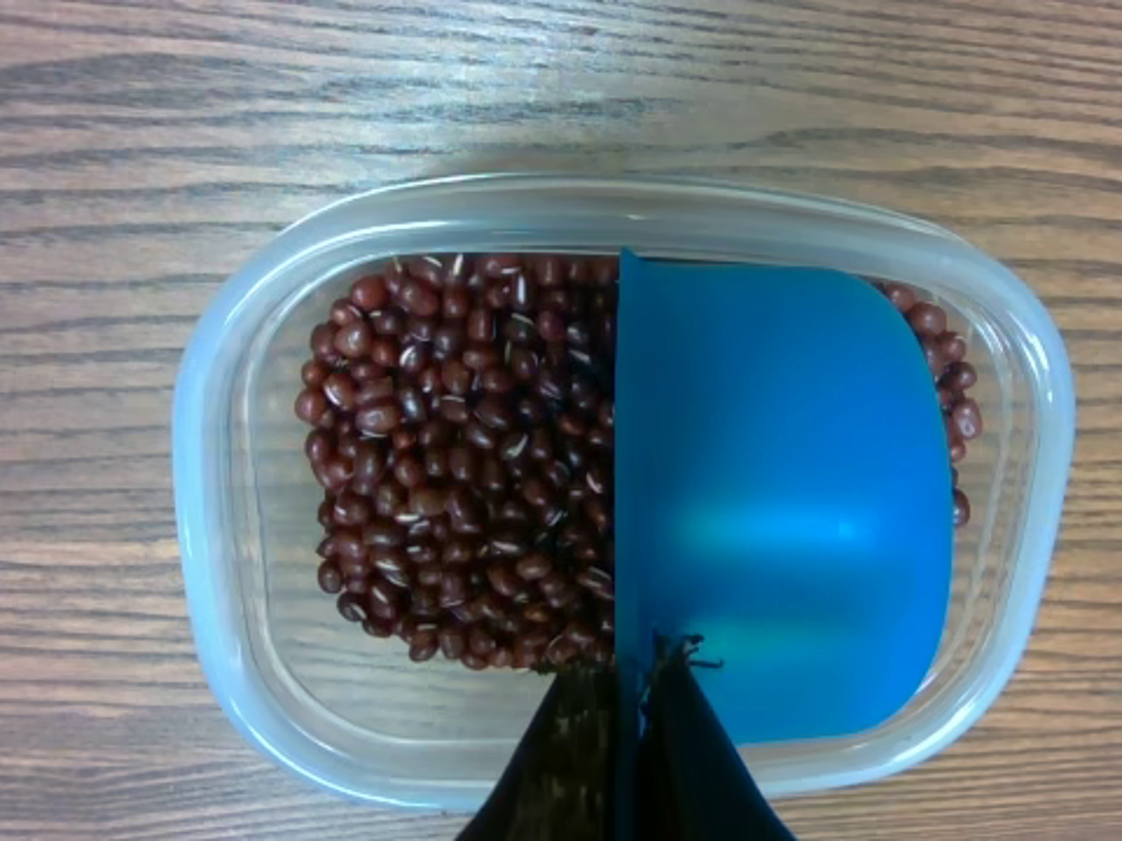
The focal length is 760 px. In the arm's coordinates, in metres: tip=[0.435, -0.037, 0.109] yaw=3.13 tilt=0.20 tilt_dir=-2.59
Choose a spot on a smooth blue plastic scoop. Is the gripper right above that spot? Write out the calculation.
Smooth blue plastic scoop: pixel (784, 487)
Where the gripper would land: (598, 509)
Gap right in the image: about 0.022 m
Gap up in the image: about 0.021 m
Image right, in the arm's axes = (cos(yaw), sin(yaw)) = (cos(3.13), sin(3.13)) = (-1.000, 0.012)
Image up, in the arm's axes = (-sin(yaw), cos(yaw)) = (-0.012, -1.000)
Move = gap right * image right + gap up * image up = 0.022 * (-1.000, 0.012) + 0.021 * (-0.012, -1.000) = (-0.022, -0.021) m
Goal = tip + move = (0.435, -0.037) + (-0.022, -0.021) = (0.413, -0.058) m
Distance to move = sqrt((-0.022)^2 + (-0.021)^2) = 0.030 m
Lined up (within 0.02 m)? 0.030 >= 0.02, so no
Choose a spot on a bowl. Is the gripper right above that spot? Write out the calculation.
Bowl: pixel (379, 704)
Where the gripper would land: (598, 509)
Gap right in the image: about -0.060 m
Gap up in the image: about -0.088 m
Image right, in the arm's axes = (cos(yaw), sin(yaw)) = (cos(3.13), sin(3.13)) = (-1.000, 0.012)
Image up, in the arm's axes = (-sin(yaw), cos(yaw)) = (-0.012, -1.000)
Move = gap right * image right + gap up * image up = -0.060 * (-1.000, 0.012) + (-0.088) * (-0.012, -1.000) = (0.061, 0.087) m
Goal = tip + move = (0.435, -0.037) + (0.061, 0.087) = (0.496, 0.050) m
Distance to move = sqrt(0.061^2 + 0.087^2) = 0.106 m
Lined up (within 0.02 m)? 0.106 >= 0.02, so no
